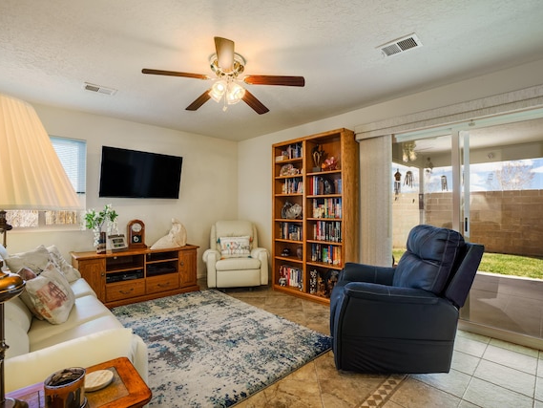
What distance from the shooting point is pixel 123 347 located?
4.33 feet

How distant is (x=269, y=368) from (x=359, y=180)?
7.75 ft

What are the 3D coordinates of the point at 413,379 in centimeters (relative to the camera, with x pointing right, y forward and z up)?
(101, 193, -124)

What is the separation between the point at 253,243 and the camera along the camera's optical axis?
4.44 meters

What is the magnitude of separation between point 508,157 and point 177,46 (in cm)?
313

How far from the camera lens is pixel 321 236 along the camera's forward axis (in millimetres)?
3659

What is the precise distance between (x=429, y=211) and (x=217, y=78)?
2.55m

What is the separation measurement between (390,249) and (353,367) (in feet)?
5.24

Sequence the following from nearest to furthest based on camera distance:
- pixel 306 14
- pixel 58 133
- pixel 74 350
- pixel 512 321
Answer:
1. pixel 74 350
2. pixel 306 14
3. pixel 512 321
4. pixel 58 133

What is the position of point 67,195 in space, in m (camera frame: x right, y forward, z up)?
(-0.64, 0.89, 0.03)

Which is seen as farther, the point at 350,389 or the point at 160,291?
the point at 160,291

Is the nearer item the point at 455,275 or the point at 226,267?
the point at 455,275

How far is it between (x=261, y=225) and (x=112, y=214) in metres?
2.20

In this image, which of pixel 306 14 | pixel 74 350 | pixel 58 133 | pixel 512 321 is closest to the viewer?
pixel 74 350

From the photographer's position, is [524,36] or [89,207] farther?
[89,207]

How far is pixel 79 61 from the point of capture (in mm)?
2399

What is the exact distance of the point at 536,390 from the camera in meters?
1.79

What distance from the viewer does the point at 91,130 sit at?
3.72m

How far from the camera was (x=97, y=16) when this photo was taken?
1842mm

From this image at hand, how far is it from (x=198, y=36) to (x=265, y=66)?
64cm

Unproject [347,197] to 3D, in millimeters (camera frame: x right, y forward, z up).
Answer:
(925, 3322, 80)

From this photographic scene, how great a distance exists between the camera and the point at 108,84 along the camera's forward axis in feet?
9.29

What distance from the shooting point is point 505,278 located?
2.72m
